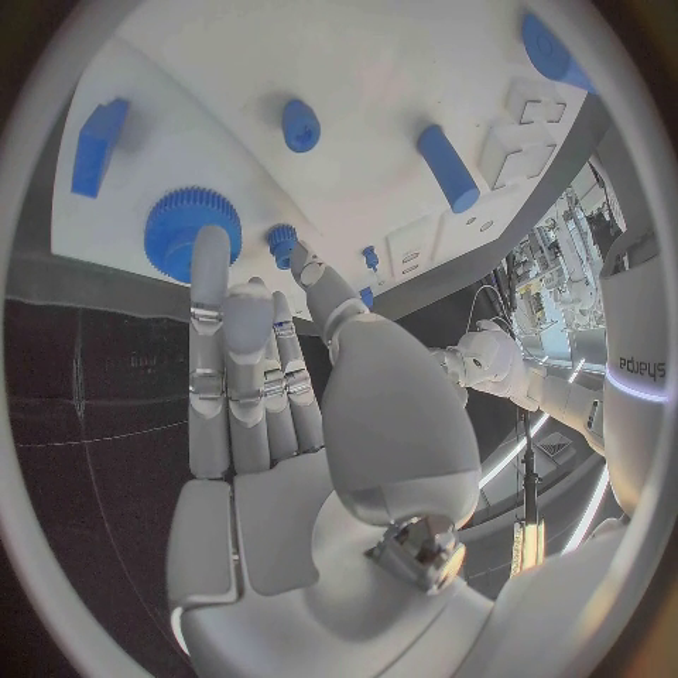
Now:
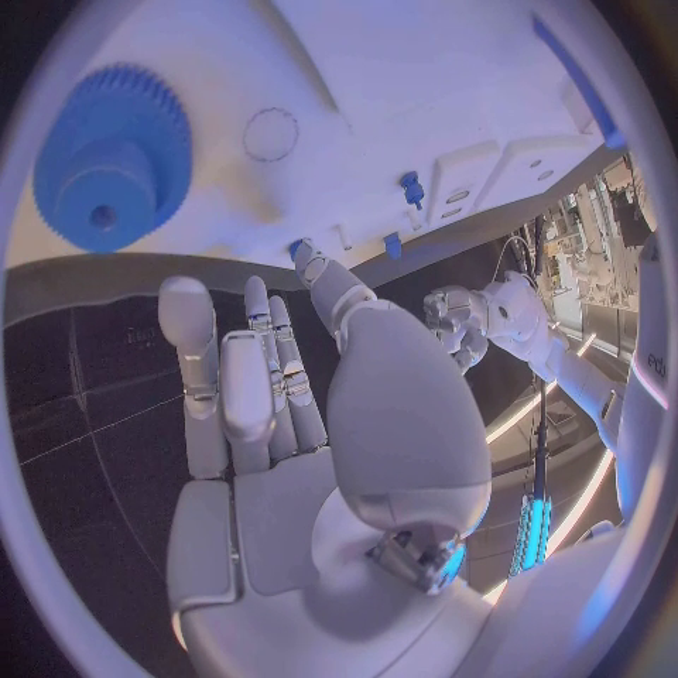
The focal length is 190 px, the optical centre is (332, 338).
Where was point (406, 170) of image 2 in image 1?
[365, 246]
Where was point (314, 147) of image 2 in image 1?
[303, 238]
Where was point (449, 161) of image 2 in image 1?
[395, 236]
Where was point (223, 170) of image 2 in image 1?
[251, 247]
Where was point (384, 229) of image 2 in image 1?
[359, 285]
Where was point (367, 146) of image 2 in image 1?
[335, 235]
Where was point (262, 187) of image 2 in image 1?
[271, 258]
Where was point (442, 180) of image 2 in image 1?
[392, 248]
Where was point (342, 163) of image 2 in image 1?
[320, 245]
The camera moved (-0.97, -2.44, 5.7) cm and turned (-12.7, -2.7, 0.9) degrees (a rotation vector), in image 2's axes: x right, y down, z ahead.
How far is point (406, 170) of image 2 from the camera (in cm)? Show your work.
In image 1: (365, 246)
Lens distortion: too large to triangulate
Depth ≈ 10.3 cm
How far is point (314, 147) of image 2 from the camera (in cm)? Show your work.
In image 1: (303, 238)
Lens distortion: too large to triangulate
Depth ≈ 7.1 cm
